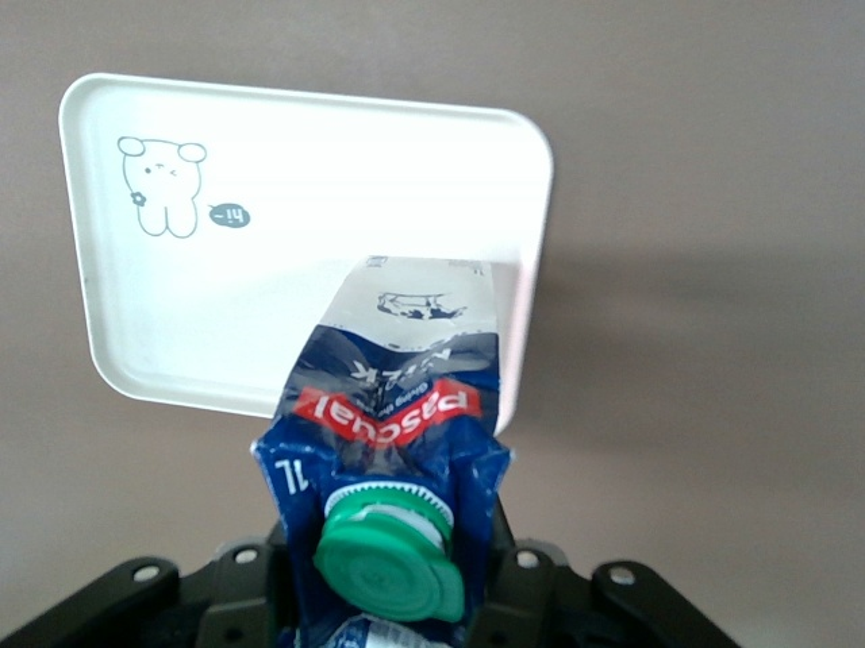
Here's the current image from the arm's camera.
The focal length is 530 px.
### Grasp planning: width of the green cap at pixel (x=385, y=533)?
About 30 millimetres.

